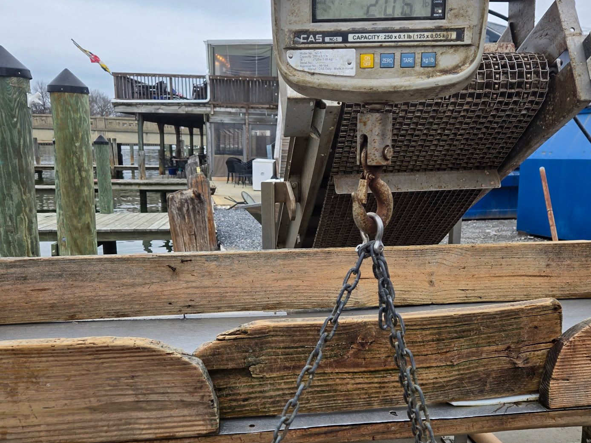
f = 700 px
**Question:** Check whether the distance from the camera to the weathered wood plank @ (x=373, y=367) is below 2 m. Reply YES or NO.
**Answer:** YES.

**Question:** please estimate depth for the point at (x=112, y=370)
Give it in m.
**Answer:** 1.10

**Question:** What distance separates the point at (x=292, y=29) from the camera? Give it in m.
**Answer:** 1.27

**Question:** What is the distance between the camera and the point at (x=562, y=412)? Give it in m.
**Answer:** 1.24

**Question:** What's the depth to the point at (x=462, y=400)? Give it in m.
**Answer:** 1.22

